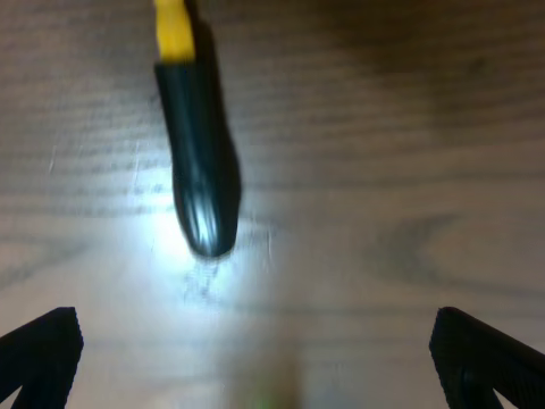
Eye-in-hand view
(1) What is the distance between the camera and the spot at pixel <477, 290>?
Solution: I'd say 18.4 cm.
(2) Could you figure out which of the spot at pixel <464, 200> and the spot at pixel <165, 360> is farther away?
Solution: It would be the spot at pixel <165, 360>.
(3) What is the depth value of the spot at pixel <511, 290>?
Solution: About 18.5 cm.
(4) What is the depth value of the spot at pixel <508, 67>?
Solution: 13.6 cm.
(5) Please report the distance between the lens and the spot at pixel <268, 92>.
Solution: Roughly 13.5 cm.
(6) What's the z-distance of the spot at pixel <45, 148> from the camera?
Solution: 13.9 cm or so.
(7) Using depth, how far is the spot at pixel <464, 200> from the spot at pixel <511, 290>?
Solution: My estimate is 6.1 cm.
